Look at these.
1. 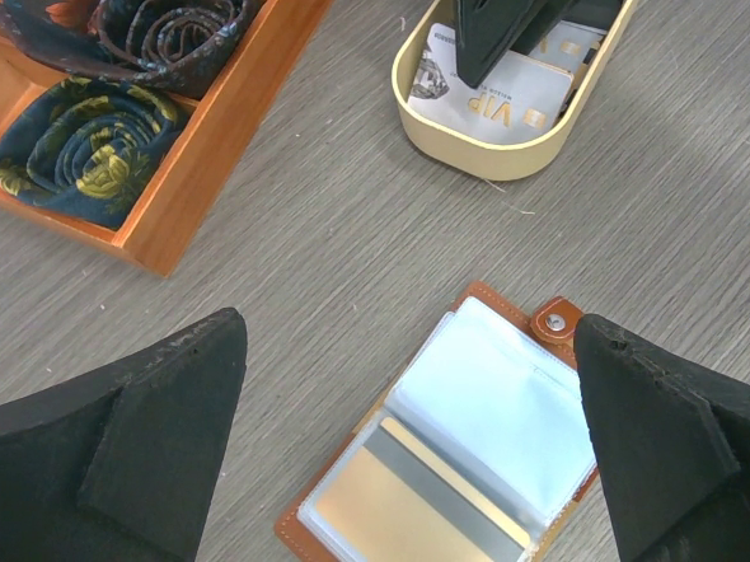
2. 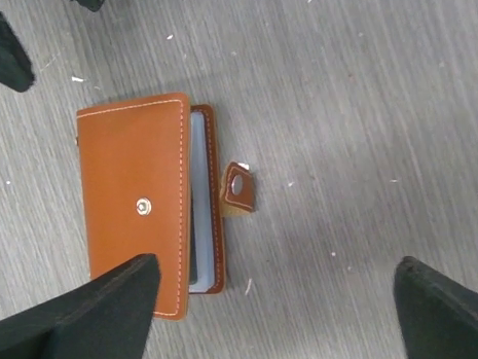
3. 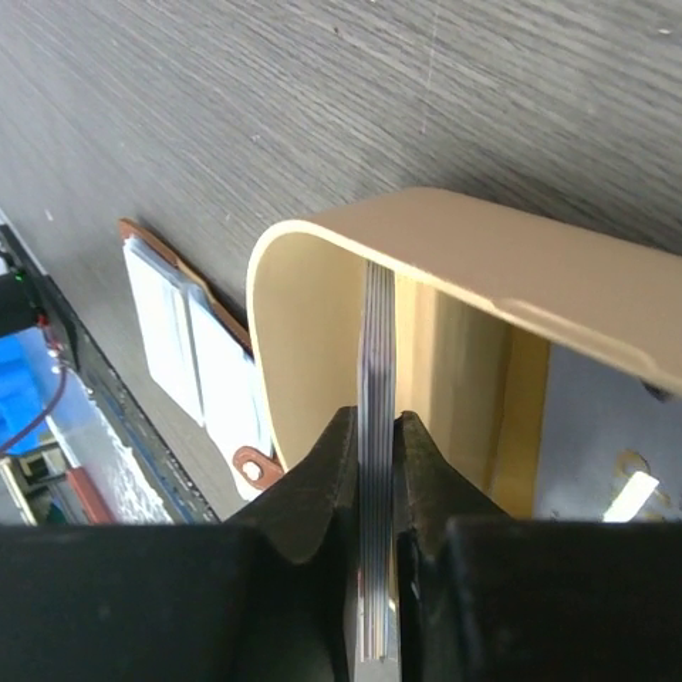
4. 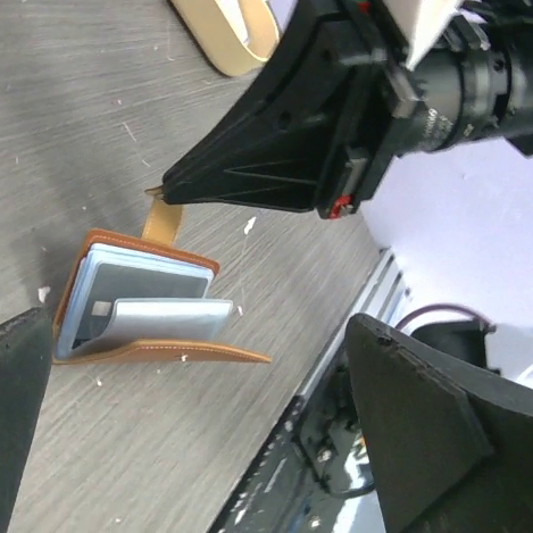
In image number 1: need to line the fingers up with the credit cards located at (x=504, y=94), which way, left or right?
The answer is right.
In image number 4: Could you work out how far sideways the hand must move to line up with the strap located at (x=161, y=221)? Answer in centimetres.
For the strap located at (x=161, y=221): 2.3 centimeters left.
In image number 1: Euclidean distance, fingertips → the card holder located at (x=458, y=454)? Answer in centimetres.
I estimate 13.2 centimeters.
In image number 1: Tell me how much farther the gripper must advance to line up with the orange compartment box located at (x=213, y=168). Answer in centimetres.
16.4 centimeters or so.
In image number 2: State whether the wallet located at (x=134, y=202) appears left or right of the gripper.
That's left.
